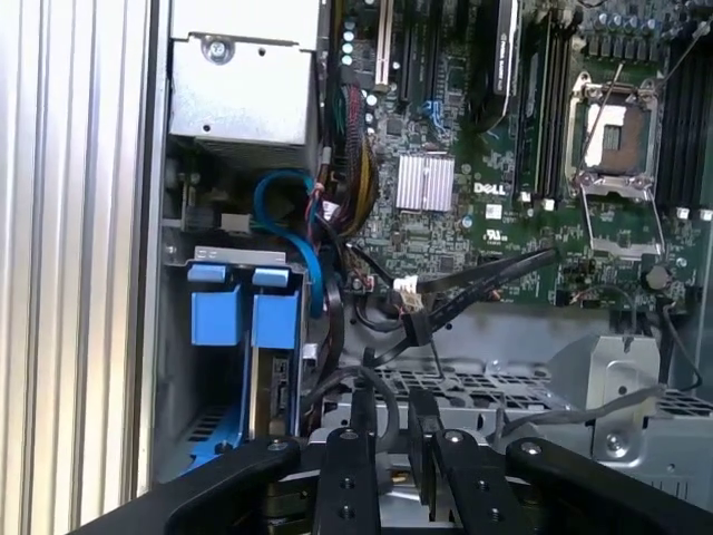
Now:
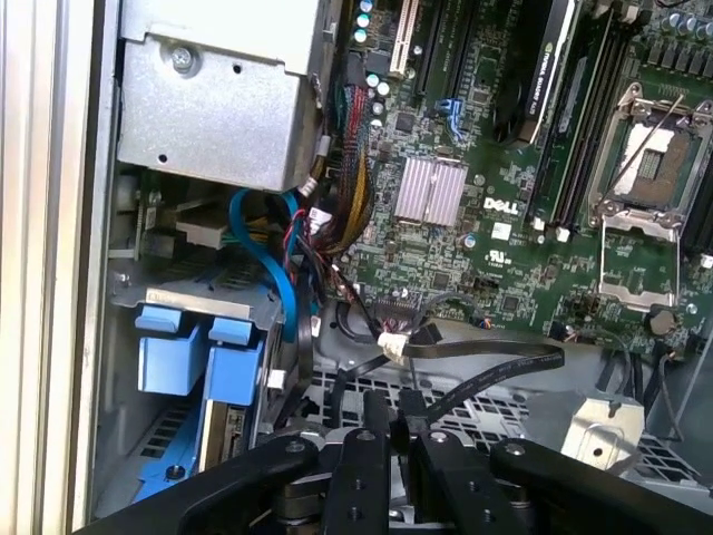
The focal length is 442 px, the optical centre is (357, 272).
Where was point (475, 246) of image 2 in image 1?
[472, 227]
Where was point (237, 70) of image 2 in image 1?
[262, 53]
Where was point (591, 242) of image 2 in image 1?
[575, 211]
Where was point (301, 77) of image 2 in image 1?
[312, 53]
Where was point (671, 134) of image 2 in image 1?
[623, 109]
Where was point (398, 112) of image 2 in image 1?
[386, 119]
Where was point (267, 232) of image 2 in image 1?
[287, 222]
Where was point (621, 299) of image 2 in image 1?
[612, 253]
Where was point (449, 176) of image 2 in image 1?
[439, 167]
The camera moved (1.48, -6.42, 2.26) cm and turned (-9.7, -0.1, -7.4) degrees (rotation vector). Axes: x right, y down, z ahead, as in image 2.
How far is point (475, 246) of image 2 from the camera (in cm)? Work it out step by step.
Match in image 1: (472, 227)
Lens distortion: small
With the camera's turn undone = (472, 227) rotated by (9.7, 0.1, 7.4) degrees = (486, 165)
Parallax in y = 165 - 246 = -81 px
Pixels from centre = 165 - 272 = -107 px
Depth = (focal length * move down - pixels from centre * move ahead) / parallax = (442 * (-6.42) - (-107) * 2.26) / (-81) = (-2837.64 - (-241.82)) / (-81) = -2595.82 / (-81) = 32.0 cm
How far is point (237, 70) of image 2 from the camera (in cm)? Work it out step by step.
Match in image 1: (262, 53)
Lens distortion: small
With the camera's turn undone = (262, 53) rotated by (9.7, 0.1, 7.4) degrees = (290, -62)
Parallax in y = -62 - 70 = -132 px
Pixels from centre = -62 - 272 = -334 px
Depth = (focal length * move down - pixels from centre * move ahead) / parallax = (442 * (-6.42) - (-334) * 2.26) / (-132) = (-2837.64 - (-754.84)) / (-132) = -2082.8 / (-132) = 15.8 cm
